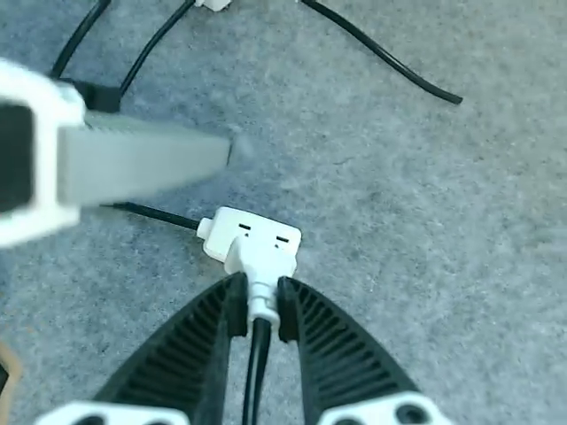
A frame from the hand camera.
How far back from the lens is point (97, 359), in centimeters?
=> I'd estimate 22.5 centimeters.
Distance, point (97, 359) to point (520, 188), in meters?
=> It comes to 0.292 meters.
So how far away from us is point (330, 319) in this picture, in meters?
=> Point (330, 319) sits about 0.107 meters away.
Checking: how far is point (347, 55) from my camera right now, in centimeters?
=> 30.4 centimeters from the camera.
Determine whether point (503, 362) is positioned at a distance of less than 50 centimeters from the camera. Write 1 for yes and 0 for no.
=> 1
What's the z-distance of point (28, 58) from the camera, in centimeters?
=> Estimated at 28.0 centimeters.
